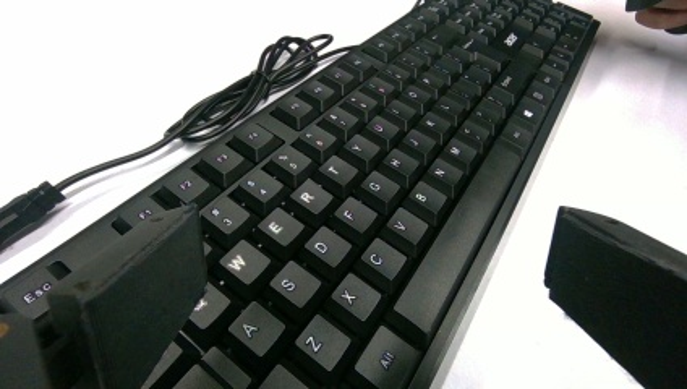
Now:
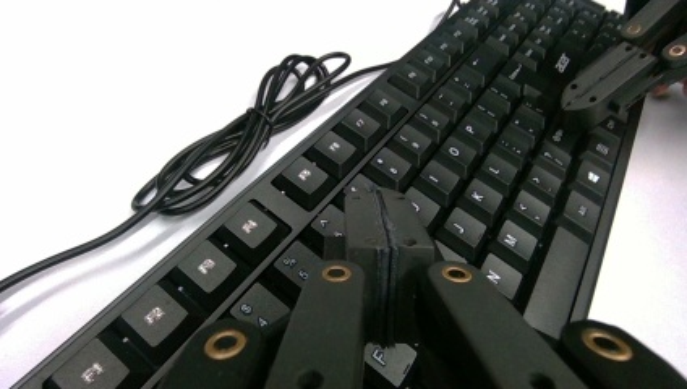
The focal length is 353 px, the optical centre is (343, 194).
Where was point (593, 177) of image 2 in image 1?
[528, 113]
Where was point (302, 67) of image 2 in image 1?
[293, 46]
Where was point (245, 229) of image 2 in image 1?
[250, 137]
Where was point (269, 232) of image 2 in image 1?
[268, 140]
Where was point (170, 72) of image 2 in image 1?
[190, 52]
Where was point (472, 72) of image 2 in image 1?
[430, 43]
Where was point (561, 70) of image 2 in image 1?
[509, 44]
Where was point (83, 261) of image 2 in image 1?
[129, 172]
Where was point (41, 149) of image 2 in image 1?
[94, 102]
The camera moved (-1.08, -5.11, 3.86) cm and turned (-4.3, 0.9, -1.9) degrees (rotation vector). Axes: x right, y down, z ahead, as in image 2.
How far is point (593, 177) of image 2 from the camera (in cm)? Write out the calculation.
In image 1: (528, 113)
Lens distortion: small
Without the rotation = (528, 113) rotated by (4.3, -0.9, 1.9) degrees = (528, 92)
Shift in y = 92 - 177 = -85 px
Pixels from centre = 92 - 194 = -102 px
Depth = (focal length * move down - pixels from centre * move ahead) / shift = (353 * (-5.11) - (-102) * 3.86) / (-85) = (-1803.83 - (-393.72)) / (-85) = -1410.11 / (-85) = 16.6 cm
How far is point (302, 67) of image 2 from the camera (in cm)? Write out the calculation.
In image 1: (293, 46)
Lens distortion: small
Without the rotation = (293, 46) rotated by (4.3, -0.9, 1.9) degrees = (291, 12)
Shift in y = 12 - 67 = -55 px
Pixels from centre = 12 - 194 = -182 px
Depth = (focal length * move down - pixels from centre * move ahead) / shift = (353 * (-5.11) - (-182) * 3.86) / (-55) = (-1803.83 - (-702.52)) / (-55) = -1101.31 / (-55) = 20.0 cm
